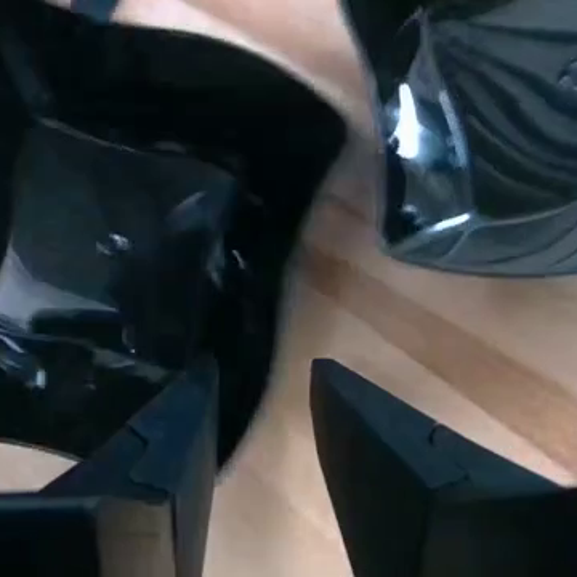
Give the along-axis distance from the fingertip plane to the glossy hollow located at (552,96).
0.3 inches
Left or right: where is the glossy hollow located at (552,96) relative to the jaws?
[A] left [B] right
B
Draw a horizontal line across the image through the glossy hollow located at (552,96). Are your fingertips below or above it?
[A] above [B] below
B
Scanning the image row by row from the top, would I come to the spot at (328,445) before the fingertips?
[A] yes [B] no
B
